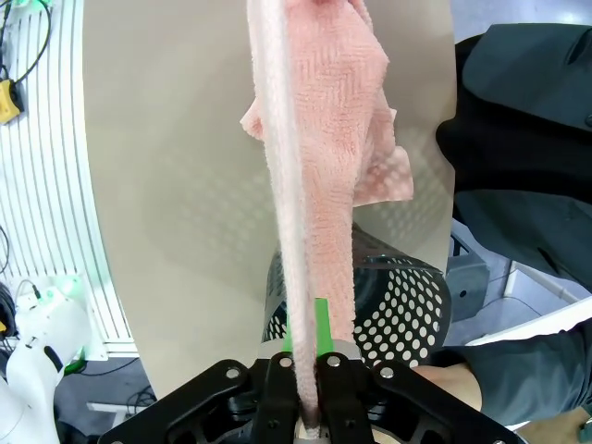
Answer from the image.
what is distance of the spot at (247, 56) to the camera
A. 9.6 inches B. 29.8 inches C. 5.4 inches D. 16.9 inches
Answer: D
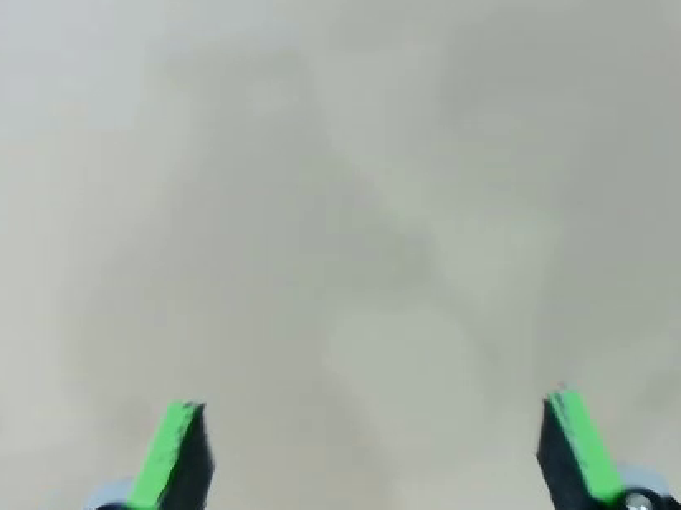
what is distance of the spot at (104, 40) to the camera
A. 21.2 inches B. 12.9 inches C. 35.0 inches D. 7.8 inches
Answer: B
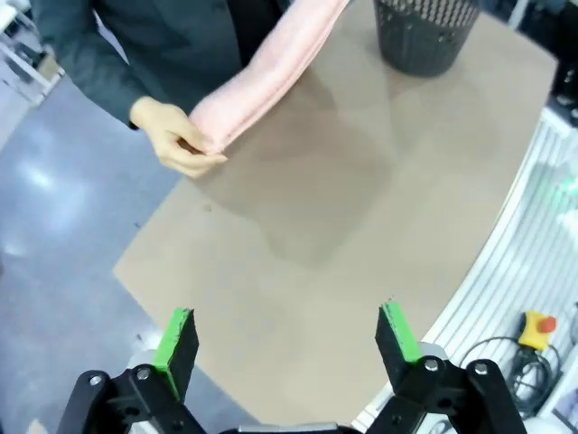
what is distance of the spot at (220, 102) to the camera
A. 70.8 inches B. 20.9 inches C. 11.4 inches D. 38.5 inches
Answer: B
